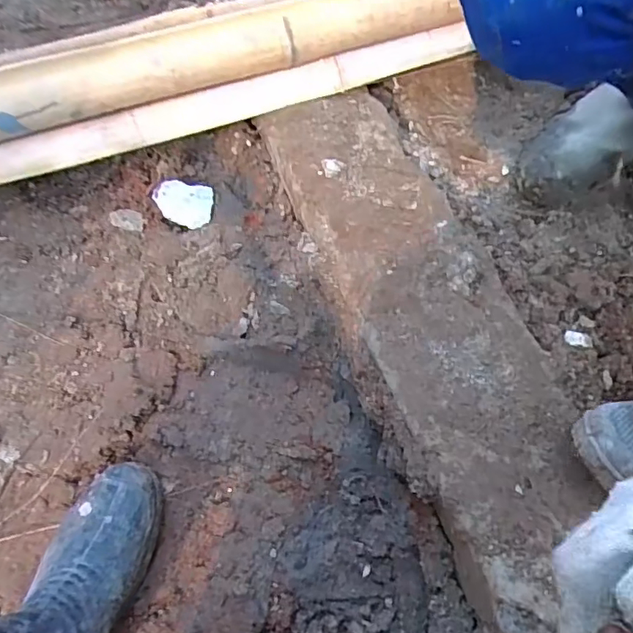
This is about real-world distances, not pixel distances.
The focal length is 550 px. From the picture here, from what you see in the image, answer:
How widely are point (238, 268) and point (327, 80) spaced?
0.257 meters

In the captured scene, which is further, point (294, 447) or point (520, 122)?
point (520, 122)

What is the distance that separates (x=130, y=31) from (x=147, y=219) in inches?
9.35

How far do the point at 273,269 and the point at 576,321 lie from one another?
13.47 inches

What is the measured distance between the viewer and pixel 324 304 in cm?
59.3

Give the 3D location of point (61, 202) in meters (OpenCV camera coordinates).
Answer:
(-0.356, -0.159, 0.774)

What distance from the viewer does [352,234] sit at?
579 millimetres

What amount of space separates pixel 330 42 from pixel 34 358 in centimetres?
51.0

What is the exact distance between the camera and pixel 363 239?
1.879ft

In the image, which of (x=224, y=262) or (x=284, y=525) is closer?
(x=284, y=525)

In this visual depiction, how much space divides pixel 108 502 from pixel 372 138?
0.491 m

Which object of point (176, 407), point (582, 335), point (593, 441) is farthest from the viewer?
point (176, 407)

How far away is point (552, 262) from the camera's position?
1.959 feet

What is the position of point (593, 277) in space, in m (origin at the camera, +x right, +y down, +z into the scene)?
(0.293, -0.041, 0.585)

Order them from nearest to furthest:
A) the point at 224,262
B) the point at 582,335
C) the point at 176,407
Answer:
the point at 582,335
the point at 176,407
the point at 224,262

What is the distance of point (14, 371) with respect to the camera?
0.643m

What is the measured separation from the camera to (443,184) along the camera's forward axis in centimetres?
66.1

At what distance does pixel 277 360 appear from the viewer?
0.635 metres

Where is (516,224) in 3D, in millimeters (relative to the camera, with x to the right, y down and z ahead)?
(229, -105, 631)

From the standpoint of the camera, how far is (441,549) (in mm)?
505

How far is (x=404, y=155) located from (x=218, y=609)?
52.1cm

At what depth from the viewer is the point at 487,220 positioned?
24.42 inches
